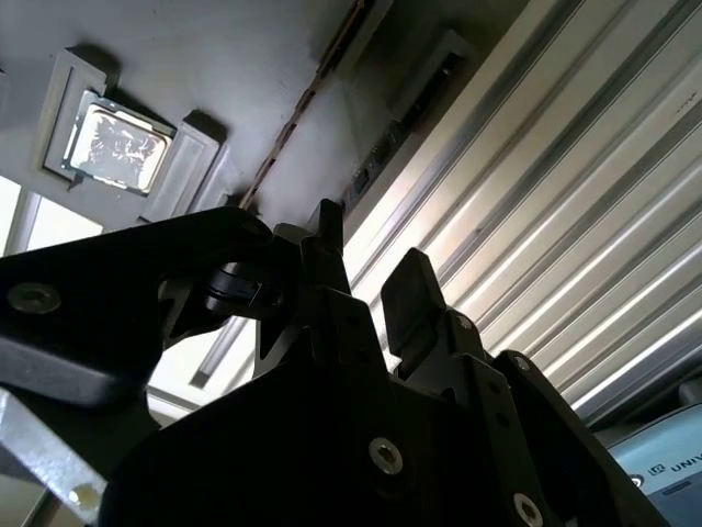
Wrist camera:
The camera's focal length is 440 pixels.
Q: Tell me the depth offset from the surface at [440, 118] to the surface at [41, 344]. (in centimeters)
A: -12.7 cm
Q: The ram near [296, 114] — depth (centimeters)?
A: 18.2 cm
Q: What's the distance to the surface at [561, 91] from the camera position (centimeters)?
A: 18.4 cm
